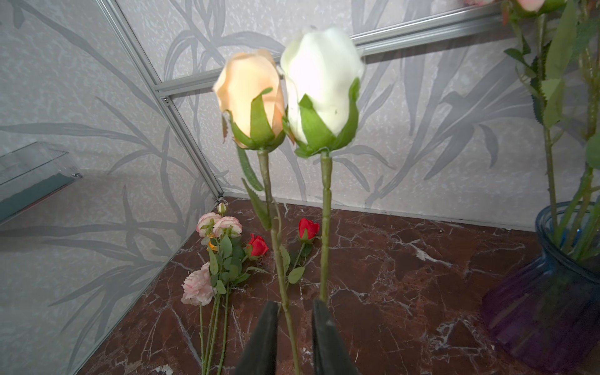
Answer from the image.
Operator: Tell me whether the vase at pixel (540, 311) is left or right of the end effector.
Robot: right
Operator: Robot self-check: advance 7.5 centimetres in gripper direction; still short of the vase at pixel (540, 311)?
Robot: yes
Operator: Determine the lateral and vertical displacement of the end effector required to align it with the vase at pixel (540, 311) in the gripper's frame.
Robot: right: 31.8 centimetres; down: 16.2 centimetres
